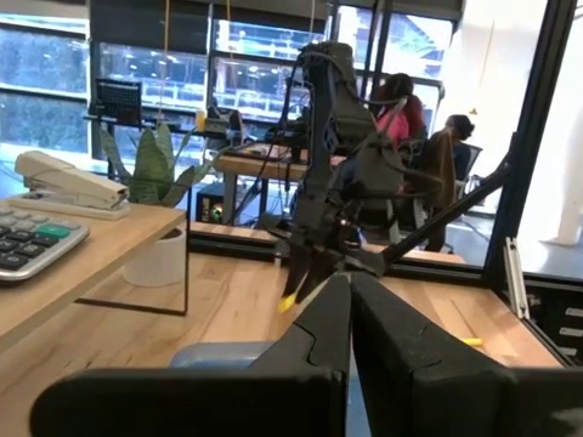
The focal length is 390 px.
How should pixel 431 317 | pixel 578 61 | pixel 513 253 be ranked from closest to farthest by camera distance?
pixel 431 317, pixel 513 253, pixel 578 61

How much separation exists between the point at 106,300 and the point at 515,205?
70.0 centimetres

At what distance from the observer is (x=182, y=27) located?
145.24 inches

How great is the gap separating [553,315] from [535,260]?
9.410 feet

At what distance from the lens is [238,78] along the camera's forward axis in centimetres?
376.7

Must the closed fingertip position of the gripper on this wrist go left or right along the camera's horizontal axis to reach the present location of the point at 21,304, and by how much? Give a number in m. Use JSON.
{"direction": "left", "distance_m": 0.188}

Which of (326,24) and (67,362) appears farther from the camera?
(326,24)

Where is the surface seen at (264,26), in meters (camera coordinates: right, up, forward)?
(-0.251, 1.793, 3.685)

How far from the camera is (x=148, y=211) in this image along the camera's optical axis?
0.488m

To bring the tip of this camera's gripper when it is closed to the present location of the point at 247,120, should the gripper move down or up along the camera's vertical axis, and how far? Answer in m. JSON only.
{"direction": "up", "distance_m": 0.937}

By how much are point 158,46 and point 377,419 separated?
4.163 metres

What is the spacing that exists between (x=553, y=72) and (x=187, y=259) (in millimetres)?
677

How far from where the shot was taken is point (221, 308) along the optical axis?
576 mm

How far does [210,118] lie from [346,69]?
3.099 m

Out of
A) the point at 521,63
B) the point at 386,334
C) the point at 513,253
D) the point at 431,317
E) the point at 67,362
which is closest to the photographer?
the point at 386,334

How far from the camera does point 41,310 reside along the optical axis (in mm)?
258

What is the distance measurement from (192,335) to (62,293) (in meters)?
0.247

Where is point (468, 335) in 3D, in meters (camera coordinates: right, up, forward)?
(0.263, -0.174, 0.567)

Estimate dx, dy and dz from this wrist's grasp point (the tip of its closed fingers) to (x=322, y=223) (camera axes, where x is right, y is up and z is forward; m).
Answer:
(0.023, 0.013, 0.382)

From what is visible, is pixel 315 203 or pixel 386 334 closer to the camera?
pixel 386 334

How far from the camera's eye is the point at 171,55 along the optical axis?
12.221ft

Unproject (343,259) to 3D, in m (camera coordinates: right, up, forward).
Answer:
(0.069, -0.054, 0.516)

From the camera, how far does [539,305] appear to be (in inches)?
29.15

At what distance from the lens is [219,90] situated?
12.442ft

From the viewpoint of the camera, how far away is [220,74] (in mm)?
3766

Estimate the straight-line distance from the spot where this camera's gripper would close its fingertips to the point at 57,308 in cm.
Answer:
24.4

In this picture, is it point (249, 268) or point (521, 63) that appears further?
point (521, 63)
